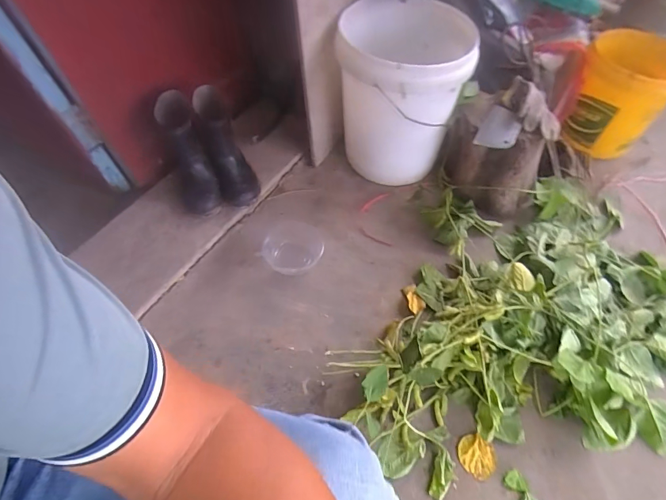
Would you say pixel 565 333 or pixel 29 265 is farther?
pixel 565 333

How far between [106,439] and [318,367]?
2.062 feet

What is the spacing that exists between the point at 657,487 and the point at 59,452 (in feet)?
2.993

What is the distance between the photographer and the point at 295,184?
1.083 meters

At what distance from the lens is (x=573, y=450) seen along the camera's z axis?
69.1 cm

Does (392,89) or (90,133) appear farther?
(90,133)

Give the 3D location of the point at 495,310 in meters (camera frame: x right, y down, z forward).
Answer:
(0.312, 0.115, 0.717)

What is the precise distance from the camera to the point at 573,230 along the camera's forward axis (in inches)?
38.44

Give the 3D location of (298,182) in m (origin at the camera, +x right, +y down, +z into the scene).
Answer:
(-0.091, -0.187, 1.087)

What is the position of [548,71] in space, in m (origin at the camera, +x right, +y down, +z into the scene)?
(0.578, -0.477, 0.988)

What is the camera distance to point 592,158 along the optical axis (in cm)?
112.2

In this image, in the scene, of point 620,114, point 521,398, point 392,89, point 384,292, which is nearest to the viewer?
point 521,398

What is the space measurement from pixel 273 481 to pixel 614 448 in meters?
0.778

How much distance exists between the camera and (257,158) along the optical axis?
1.100 m

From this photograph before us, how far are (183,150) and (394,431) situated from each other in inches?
30.30

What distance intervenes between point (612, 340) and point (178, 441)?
812mm

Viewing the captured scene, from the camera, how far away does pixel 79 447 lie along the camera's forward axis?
19.2 cm

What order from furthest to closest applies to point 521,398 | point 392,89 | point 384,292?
point 384,292, point 392,89, point 521,398

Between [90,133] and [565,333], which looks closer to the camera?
[565,333]

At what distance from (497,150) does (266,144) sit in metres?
0.610

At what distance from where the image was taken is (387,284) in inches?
35.57

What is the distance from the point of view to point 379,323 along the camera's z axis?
0.850 m

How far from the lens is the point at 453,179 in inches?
39.48
